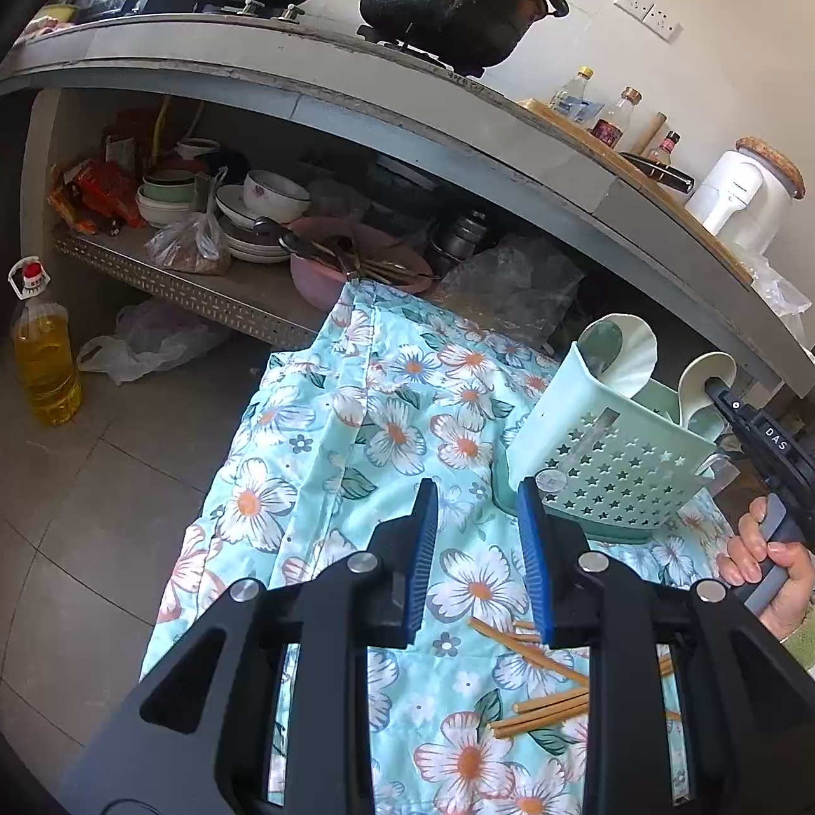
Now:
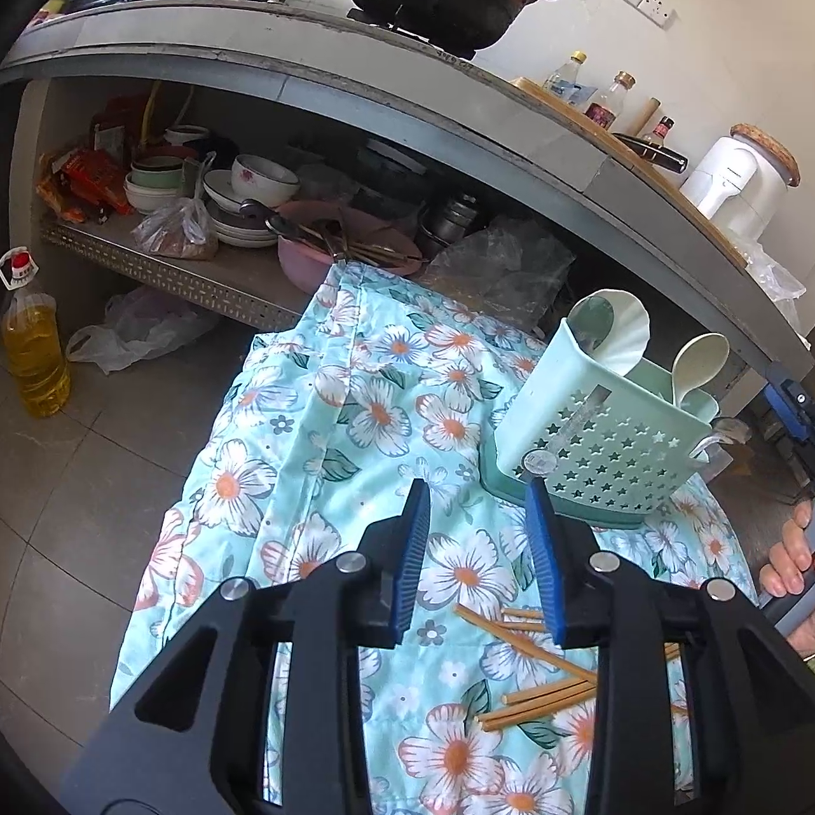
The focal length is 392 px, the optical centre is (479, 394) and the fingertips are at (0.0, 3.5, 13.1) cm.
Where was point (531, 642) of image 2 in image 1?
[541, 653]
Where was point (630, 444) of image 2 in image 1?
[637, 463]
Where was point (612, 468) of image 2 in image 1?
[620, 486]
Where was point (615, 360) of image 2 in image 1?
[624, 382]
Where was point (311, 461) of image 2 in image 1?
[331, 480]
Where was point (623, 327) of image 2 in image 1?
[631, 350]
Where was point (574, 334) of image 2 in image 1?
[584, 359]
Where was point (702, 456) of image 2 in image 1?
[708, 472]
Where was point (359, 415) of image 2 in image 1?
[376, 435]
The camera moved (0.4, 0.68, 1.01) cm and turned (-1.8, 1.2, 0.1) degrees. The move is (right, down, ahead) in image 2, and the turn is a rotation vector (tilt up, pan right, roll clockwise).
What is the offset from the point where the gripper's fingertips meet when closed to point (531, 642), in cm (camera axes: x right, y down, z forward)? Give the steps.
In image 1: (541, 653)
Lens distortion: too large to triangulate
Depth ≈ 22.0 cm
Right of the camera ≈ 3.4 cm
Down from the camera ≈ 16.4 cm
From the fingertips = (right, down, depth) - fingertips = (3.4, 16.4, 22.0) - (0.0, 3.5, 13.1) = (3.4, 12.9, 8.9) cm
If I closed now, would that point be between the fingertips? no
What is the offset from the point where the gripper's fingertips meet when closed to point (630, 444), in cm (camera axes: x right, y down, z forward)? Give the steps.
In image 1: (637, 463)
Lens distortion: small
Corrected for the turn = (637, 463) rotated by (1.8, -1.2, -0.1) degrees = (627, 450)
Shift in y = 450 - 444 = 6 px, too small to triangulate
Depth ≈ 27.5 cm
Right of the camera ≈ 11.3 cm
Down from the camera ≈ 3.8 cm
From the fingertips = (right, down, depth) - fingertips = (11.3, 3.8, 27.5) - (0.0, 3.5, 13.1) = (11.3, 0.3, 14.4) cm
If I closed now, would that point be between the fingertips? no
